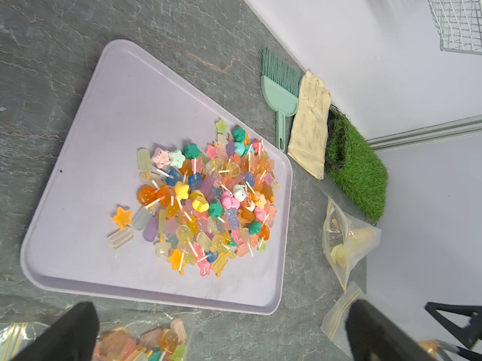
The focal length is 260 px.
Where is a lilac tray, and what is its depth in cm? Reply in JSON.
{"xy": [143, 108], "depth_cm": 32.4}
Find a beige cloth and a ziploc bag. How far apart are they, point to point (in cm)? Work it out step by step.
Beige cloth: pixel (308, 137), depth ≈ 58.7 cm
Ziploc bag: pixel (351, 237), depth ≈ 57.1 cm
Difference across the image ≈ 22.8 cm
Depth difference = 58.7 - 57.1 = 1.6 cm
Distance = √(difference across the image² + depth difference²) = √(22.8² + 1.6²) = 22.9 cm
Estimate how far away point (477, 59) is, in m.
0.559
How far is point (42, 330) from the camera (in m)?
0.233
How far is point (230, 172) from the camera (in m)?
0.388
